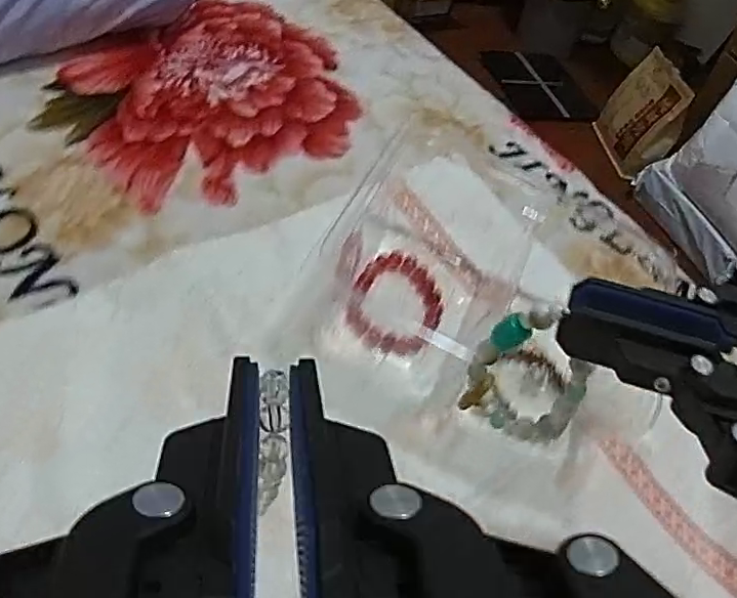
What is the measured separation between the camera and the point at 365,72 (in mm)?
585

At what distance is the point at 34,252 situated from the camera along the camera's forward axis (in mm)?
361

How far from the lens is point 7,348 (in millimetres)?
318

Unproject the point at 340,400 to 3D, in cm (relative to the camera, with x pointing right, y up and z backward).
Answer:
(-1.5, -6.0, -36.7)

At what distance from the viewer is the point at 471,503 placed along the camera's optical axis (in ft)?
1.144

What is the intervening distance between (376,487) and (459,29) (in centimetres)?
164.0

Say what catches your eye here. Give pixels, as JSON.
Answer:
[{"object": "clear plastic box", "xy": [378, 209]}, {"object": "red bead bracelet", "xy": [394, 301]}, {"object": "clear bead necklace", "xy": [273, 393]}]

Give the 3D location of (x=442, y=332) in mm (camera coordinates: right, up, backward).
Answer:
(48, -22, -410)

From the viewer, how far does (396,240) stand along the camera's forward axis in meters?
0.443

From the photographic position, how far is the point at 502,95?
1.400 metres

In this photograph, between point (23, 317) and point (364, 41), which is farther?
point (364, 41)

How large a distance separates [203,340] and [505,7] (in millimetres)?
1584

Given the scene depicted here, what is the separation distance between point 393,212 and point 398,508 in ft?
1.265

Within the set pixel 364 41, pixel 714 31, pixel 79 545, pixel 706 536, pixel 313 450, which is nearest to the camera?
pixel 79 545

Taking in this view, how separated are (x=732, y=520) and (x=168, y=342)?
40.0 centimetres

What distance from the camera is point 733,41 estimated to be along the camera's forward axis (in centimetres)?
113.4

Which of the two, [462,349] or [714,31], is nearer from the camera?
[462,349]

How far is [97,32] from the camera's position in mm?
480
